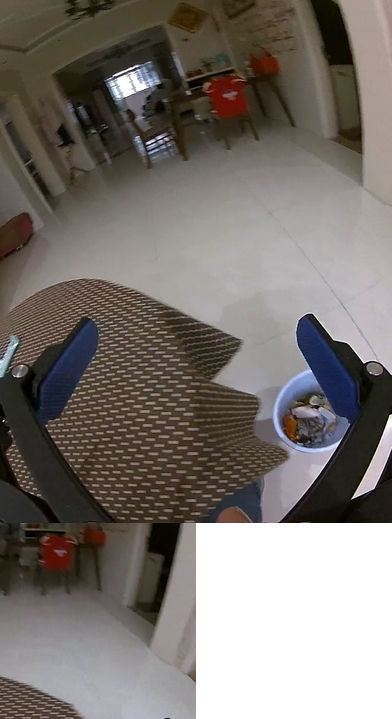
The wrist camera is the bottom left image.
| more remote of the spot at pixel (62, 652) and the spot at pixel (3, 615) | spot at pixel (3, 615) |
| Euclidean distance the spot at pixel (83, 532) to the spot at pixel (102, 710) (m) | 2.8 |
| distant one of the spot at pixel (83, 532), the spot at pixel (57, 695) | spot at pixel (83, 532) |
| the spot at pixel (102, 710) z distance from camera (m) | 1.2 |
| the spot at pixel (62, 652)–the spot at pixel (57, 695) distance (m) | 0.5 |
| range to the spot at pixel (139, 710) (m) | 1.2 |
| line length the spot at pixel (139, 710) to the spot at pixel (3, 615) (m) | 1.7 |
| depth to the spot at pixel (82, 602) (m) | 2.8 |
